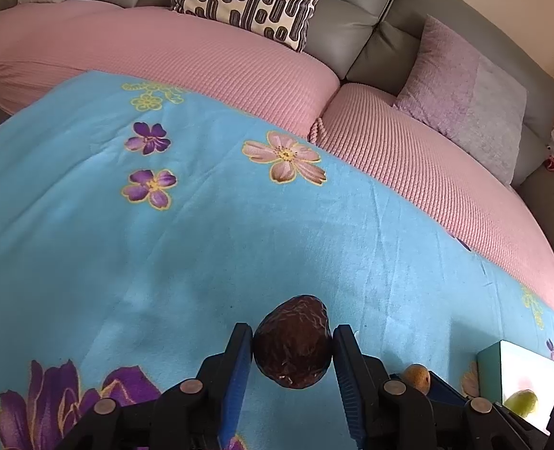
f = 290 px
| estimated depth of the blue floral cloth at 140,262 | 0.17 meters |
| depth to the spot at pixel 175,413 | 0.06 meters |
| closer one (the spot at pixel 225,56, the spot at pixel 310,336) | The spot at pixel 310,336 |
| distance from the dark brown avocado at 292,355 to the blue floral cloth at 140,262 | 0.12 meters |
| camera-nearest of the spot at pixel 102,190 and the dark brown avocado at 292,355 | The dark brown avocado at 292,355 |
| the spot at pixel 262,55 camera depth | 0.52 meters |
